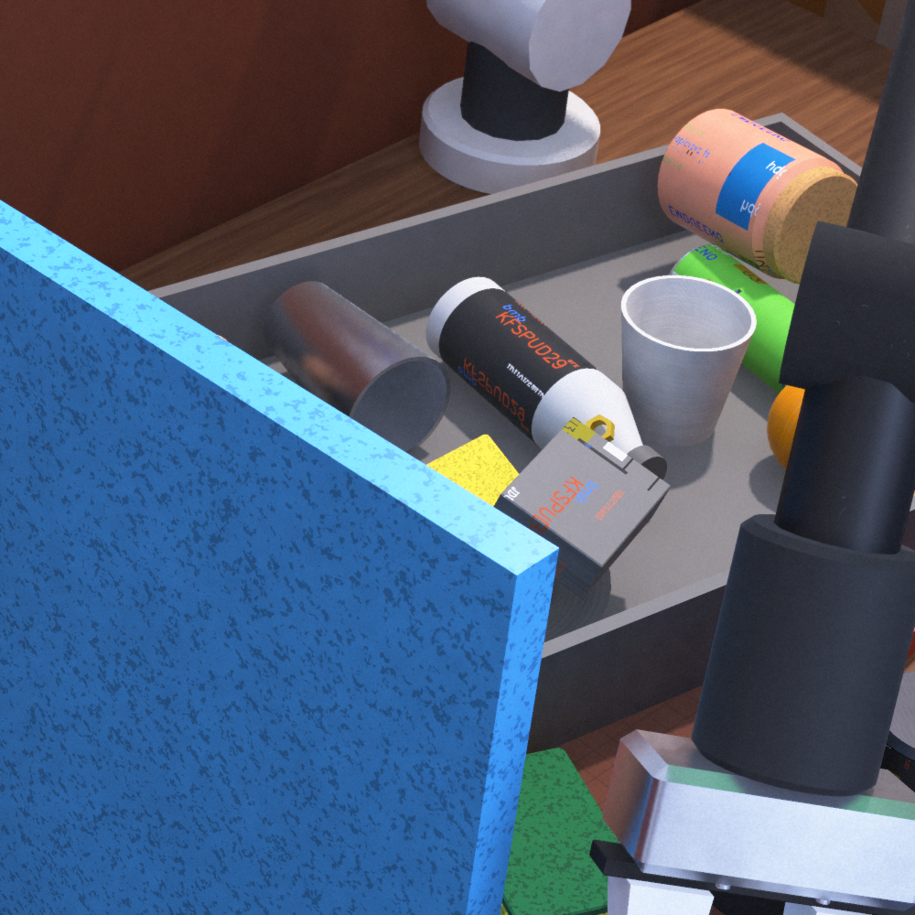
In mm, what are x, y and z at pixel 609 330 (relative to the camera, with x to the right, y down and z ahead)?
(104, -86, 1786)

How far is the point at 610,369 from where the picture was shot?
1.75 m

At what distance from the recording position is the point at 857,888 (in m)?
0.83

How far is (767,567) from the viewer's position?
814 mm

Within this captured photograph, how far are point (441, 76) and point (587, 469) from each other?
0.59 metres

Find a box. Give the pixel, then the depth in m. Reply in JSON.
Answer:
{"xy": [583, 502], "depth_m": 1.492}

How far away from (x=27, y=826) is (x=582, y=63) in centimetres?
97.0

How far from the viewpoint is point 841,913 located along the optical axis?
0.84 metres

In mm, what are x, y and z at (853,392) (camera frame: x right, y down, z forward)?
(122, -20, 808)

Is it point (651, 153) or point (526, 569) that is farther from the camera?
point (651, 153)

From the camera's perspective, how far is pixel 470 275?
70.57 inches

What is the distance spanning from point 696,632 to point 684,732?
0.185 feet

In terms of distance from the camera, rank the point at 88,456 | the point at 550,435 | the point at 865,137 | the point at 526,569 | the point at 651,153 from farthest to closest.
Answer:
1. the point at 865,137
2. the point at 651,153
3. the point at 550,435
4. the point at 88,456
5. the point at 526,569

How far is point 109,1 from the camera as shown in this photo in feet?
5.54

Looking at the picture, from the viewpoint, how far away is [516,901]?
1309 mm

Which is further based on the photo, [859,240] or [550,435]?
[550,435]

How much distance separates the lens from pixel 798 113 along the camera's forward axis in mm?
2069

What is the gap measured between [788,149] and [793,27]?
1.515 ft
